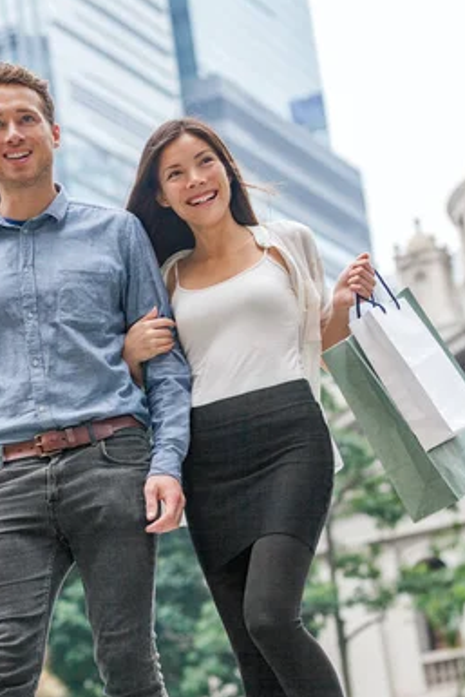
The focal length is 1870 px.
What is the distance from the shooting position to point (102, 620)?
4.06m

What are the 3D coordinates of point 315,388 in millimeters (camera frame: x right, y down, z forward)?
(200, 95, 4485)

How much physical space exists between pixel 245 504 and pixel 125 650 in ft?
1.52

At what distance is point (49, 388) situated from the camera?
13.6 feet

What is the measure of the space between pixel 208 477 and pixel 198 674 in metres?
27.7

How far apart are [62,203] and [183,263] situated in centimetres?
38

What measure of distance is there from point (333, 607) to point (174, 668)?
301 centimetres

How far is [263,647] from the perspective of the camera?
4.15m

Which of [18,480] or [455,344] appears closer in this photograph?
[18,480]

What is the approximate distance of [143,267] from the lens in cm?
437

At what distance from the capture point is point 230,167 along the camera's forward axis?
4.59 metres

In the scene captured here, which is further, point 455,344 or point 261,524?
point 455,344

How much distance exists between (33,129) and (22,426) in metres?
0.70

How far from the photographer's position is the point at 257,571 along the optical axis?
4155 mm

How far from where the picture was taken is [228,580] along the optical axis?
433 centimetres

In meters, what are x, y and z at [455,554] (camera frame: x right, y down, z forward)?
(5.00, 4.64, 41.94)

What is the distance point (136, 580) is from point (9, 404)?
488mm

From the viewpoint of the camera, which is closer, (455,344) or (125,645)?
(125,645)

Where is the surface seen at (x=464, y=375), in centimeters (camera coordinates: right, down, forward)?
(57, 7, 461)

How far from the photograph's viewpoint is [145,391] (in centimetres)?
433

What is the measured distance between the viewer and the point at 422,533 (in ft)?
138
